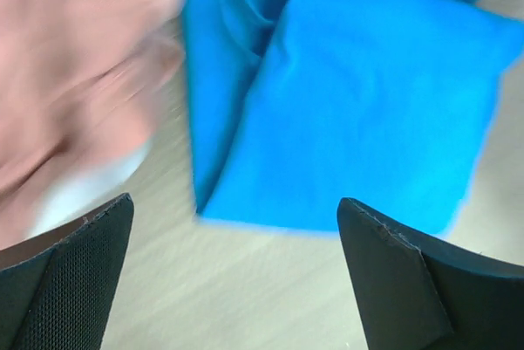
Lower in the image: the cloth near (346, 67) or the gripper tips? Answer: the gripper tips
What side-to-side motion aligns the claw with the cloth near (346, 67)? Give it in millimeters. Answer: right 74
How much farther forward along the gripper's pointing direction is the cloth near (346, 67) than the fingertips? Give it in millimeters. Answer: 117
